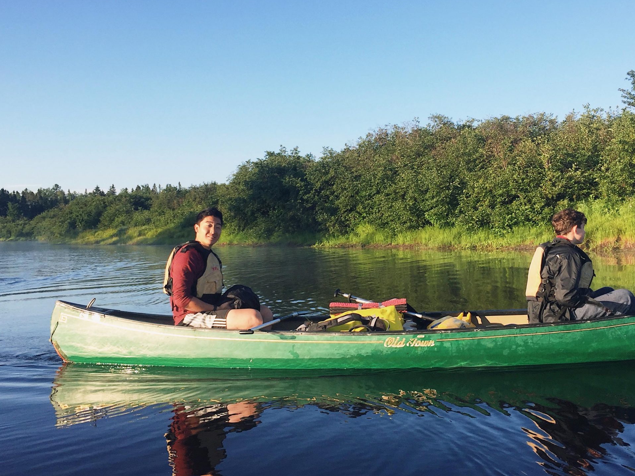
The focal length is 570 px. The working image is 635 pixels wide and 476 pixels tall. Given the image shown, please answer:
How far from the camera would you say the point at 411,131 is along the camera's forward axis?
1511 inches

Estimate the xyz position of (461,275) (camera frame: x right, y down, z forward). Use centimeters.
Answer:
(363, 95, 1426)

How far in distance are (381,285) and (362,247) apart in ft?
51.0

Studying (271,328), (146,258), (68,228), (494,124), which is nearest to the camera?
(271,328)

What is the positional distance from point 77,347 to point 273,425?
3512 millimetres

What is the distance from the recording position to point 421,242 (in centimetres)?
2590

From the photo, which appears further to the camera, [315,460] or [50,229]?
[50,229]

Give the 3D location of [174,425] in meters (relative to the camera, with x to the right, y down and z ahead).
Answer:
(-1.25, 1.65, 5.15)

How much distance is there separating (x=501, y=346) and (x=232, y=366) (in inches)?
120

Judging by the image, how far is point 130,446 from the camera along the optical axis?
4.74 metres

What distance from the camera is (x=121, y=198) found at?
2170 inches

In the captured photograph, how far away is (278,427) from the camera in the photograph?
496 cm

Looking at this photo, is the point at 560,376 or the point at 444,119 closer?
the point at 560,376

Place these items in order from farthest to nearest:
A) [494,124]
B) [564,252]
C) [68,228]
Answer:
1. [68,228]
2. [494,124]
3. [564,252]

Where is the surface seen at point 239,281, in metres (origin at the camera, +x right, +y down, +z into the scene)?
(-2.11, 1.18, 15.76)

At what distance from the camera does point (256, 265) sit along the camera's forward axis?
21085mm

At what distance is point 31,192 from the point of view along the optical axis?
7895 centimetres

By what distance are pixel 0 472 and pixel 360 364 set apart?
3.47m

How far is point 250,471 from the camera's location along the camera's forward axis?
13.5 feet

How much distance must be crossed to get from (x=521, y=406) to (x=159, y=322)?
4.88m

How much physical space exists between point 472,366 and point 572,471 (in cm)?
250

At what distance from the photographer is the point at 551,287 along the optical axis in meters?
6.05

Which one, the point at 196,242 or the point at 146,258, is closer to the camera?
the point at 196,242
